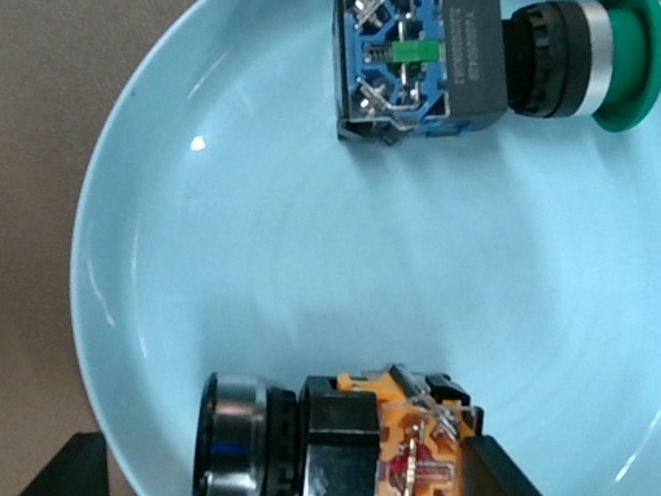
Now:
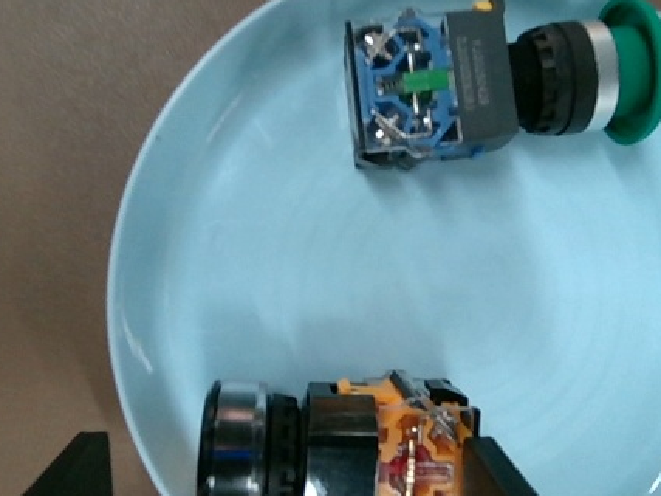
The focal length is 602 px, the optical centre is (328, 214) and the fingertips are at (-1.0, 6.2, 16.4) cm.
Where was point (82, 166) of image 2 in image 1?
[56, 121]
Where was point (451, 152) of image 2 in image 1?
[437, 128]
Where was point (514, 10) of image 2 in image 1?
out of view
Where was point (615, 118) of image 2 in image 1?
[605, 103]
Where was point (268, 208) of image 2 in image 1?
[246, 175]
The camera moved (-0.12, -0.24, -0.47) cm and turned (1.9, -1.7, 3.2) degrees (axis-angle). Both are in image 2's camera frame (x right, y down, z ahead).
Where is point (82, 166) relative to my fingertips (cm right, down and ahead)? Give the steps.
Match in image 1: (56, 121)
Lens distortion: small, but the shift is too small to rely on once the turn is undone
Estimated depth ≈ 16.9 cm
Right of the camera = (x - centre x) · depth / focal length = (82 - 328) · 16.9 / 602 = -6.9 cm
Down from the camera = (y - centre y) · depth / focal length = (166 - 214) · 16.9 / 602 = -1.3 cm
Offset = (right, down, depth) - fingertips = (-6.9, -1.3, 16.9) - (-1.0, 6.2, 16.4) = (-5.9, -7.5, 0.5) cm
Between the fingers? no
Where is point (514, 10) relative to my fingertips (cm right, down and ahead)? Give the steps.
Match in image 1: out of view, so can't triangulate
Estimated depth ≈ 16.4 cm
Right of the camera = (x - centre x) · depth / focal length = (514 - 328) · 16.4 / 602 = 5.1 cm
Down from the camera = (y - centre y) · depth / focal length = (10 - 214) · 16.4 / 602 = -5.6 cm
Offset = (right, down, depth) - fingertips = (5.1, -5.6, 16.4) - (-1.0, 6.2, 16.4) = (6.1, -11.8, 0.0) cm
Between the fingers? no
